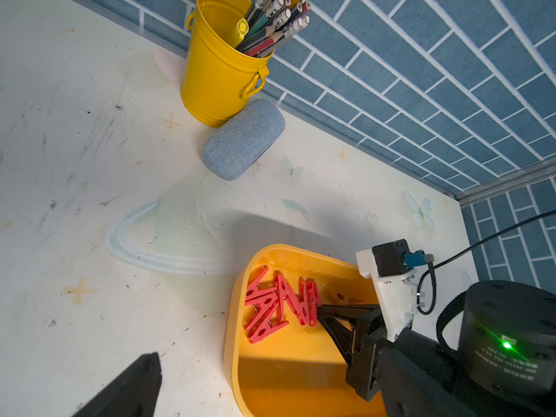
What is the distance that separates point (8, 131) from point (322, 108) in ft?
1.480

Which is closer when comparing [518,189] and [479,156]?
[479,156]

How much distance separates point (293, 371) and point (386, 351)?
9.72 inches

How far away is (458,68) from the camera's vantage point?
1.338 feet

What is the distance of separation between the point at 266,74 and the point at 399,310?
0.299 metres

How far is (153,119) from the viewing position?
308 mm

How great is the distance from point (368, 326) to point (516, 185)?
0.671 metres

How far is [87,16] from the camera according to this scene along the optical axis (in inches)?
12.26

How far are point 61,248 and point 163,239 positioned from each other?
90mm

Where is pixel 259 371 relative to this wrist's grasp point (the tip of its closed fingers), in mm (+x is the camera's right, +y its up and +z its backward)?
(-19, -125, -175)

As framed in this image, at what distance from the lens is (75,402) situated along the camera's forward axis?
186mm

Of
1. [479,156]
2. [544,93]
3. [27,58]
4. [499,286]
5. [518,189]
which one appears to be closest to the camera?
[499,286]

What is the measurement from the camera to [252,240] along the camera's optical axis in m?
0.323

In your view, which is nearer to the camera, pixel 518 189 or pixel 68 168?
pixel 68 168

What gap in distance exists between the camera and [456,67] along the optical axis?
40.5 cm

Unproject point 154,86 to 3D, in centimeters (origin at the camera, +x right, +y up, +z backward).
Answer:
(-17.1, 15.7, -32.4)

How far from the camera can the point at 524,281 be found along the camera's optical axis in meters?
0.583

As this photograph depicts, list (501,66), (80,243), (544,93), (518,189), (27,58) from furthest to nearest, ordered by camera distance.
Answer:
1. (518,189)
2. (544,93)
3. (501,66)
4. (27,58)
5. (80,243)

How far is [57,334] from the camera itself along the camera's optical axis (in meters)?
0.195

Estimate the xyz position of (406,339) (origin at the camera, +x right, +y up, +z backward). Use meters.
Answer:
(0.131, -0.125, -0.237)

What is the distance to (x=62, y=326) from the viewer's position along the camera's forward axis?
0.649ft

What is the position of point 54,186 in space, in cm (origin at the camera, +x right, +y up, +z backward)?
(-22.7, 2.1, -23.0)

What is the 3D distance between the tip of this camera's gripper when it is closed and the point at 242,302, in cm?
13.6

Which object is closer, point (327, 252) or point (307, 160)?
point (327, 252)

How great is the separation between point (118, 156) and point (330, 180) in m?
0.336

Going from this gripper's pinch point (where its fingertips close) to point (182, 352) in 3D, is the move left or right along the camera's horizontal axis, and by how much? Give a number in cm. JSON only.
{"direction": "left", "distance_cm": 9.8}

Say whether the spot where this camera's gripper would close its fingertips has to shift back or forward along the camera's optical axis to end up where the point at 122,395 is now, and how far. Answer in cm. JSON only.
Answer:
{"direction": "back", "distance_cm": 2.8}
